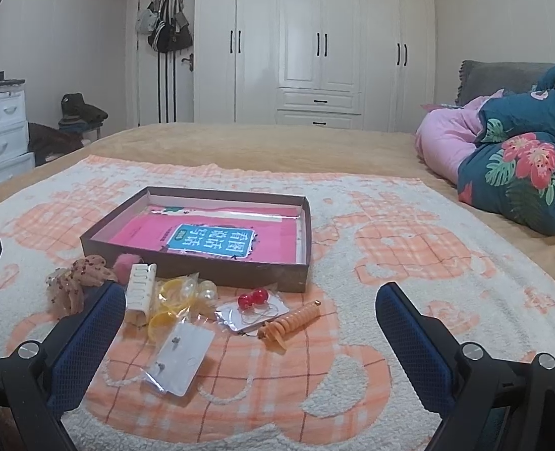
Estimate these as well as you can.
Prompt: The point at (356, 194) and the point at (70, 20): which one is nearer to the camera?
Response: the point at (356, 194)

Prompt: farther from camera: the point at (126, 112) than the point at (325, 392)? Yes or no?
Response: yes

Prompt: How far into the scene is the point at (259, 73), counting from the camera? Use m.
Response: 2.6 meters

